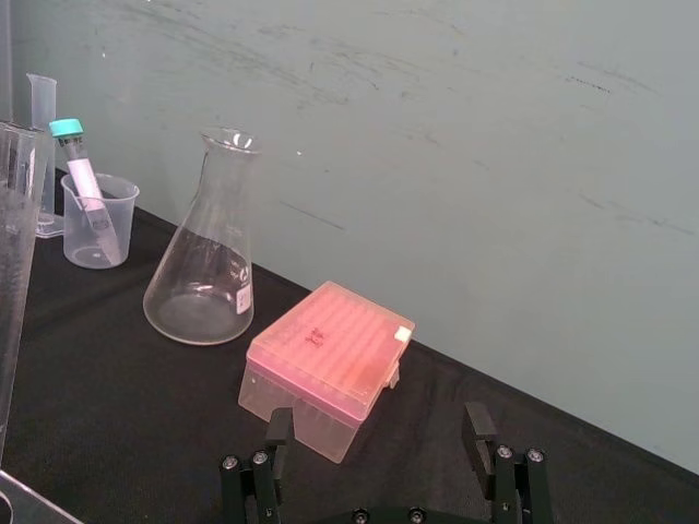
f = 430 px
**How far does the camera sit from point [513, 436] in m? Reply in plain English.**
Point [513, 436] sits 0.360 m from the camera.

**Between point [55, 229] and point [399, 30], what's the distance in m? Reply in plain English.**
From point [55, 229] to point [399, 30] it is 0.488 m.

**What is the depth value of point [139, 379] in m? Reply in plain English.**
The picture puts point [139, 379] at a depth of 0.285 m.

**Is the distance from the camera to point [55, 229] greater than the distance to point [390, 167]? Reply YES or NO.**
NO

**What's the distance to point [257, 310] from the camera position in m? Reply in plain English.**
Along the camera's viewing axis, point [257, 310] is 0.391 m out.

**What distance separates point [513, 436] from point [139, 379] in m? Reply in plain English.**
The straight-line distance between point [513, 436] and point [139, 379] is 0.296 m.

